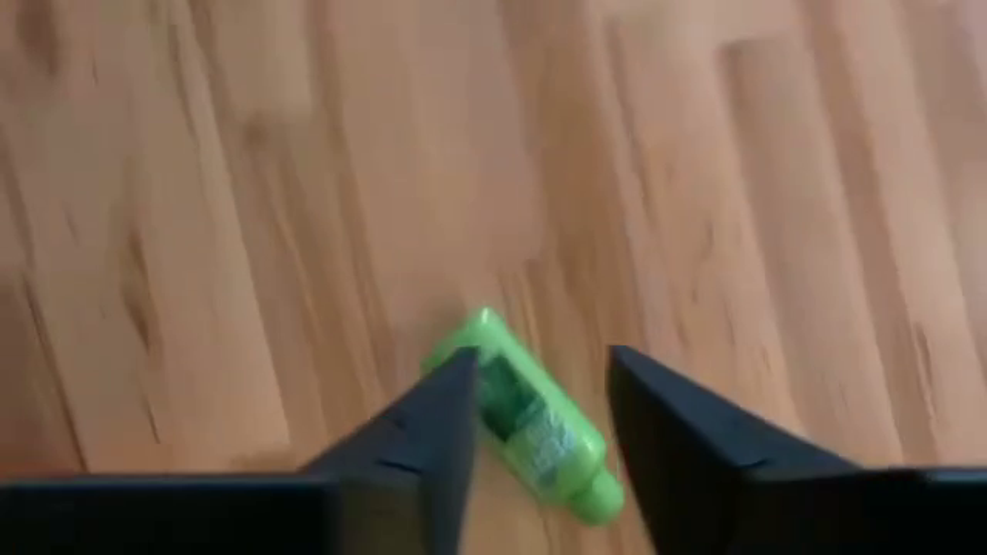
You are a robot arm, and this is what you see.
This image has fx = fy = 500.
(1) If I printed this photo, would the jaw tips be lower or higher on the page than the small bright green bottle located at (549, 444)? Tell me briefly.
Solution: In the photo, the jaw tips appear higher than the small bright green bottle located at (549, 444).
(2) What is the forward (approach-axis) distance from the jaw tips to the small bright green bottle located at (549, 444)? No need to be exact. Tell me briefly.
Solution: Looks like 61 millimeters.
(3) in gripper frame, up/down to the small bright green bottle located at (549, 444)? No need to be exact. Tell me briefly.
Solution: 71 millimeters down relative to the gripper axis.
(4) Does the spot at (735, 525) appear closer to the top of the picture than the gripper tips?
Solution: No.
